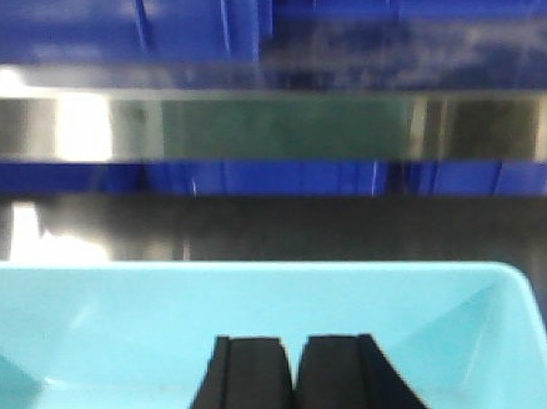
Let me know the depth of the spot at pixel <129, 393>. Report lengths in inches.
It's 14.0 in away.
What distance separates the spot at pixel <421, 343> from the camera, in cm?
It's roughly 33.0 cm from the lens.
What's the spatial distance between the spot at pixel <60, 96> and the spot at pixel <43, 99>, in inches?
I get 0.5 in.
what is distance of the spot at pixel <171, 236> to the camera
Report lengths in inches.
I'd say 18.7 in.
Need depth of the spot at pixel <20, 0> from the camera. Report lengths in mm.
The depth is 478 mm.
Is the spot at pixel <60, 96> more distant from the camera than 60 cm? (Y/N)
N
